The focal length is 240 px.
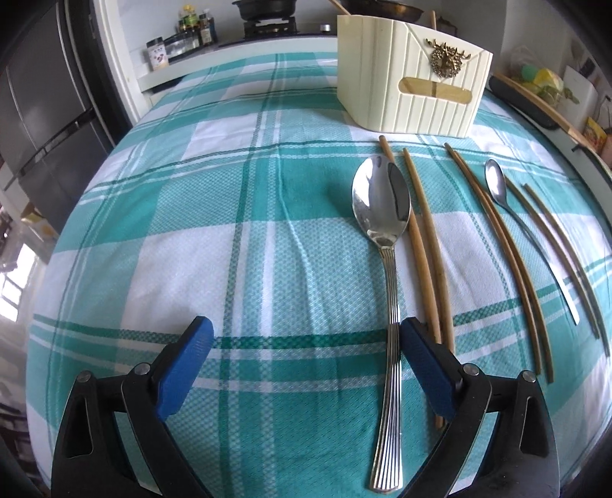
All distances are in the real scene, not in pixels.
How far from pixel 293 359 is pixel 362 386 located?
36mm

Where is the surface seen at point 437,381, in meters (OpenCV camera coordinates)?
(0.049, 0.047, 0.068)

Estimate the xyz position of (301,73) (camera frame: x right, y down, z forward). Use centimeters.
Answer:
(-0.5, -34.1, 35.4)

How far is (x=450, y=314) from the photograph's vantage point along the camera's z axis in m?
0.111

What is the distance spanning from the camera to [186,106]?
31.0cm

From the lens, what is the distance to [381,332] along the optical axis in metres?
0.112

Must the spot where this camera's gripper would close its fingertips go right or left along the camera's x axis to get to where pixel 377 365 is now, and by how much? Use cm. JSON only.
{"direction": "right", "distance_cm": 3.6}

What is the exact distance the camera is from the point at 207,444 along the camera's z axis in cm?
8.1

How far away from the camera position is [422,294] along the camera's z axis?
12.2 cm

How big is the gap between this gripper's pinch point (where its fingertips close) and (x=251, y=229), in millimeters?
64

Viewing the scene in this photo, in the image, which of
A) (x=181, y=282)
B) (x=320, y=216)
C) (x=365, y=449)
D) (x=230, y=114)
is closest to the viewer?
(x=365, y=449)

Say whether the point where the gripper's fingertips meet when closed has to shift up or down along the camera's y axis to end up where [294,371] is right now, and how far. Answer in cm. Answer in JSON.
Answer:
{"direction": "down", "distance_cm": 2.2}

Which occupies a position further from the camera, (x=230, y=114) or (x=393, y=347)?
(x=230, y=114)

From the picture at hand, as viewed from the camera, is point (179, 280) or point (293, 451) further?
point (179, 280)

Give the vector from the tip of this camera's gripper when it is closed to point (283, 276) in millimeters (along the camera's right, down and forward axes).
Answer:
(-11, -22, 2)

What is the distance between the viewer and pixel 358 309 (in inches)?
4.72

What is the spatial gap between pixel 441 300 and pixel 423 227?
0.054 metres

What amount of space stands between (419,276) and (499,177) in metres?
0.143

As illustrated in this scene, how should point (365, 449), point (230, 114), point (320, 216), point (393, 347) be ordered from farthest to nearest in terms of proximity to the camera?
1. point (230, 114)
2. point (320, 216)
3. point (393, 347)
4. point (365, 449)

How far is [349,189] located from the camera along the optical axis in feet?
0.552

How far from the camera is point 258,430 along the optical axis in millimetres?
87

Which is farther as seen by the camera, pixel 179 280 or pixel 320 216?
pixel 320 216

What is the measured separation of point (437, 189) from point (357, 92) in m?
0.130

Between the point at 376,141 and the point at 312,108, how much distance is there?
0.330 ft

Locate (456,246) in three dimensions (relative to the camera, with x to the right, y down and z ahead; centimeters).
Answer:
(10.4, -0.5, 13.6)

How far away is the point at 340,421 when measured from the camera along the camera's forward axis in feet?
0.291

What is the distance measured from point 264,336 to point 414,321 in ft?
0.243
